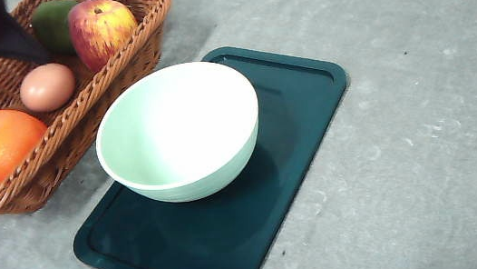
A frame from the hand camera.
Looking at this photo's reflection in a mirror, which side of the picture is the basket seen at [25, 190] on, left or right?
right
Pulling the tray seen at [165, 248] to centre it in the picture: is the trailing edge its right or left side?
left
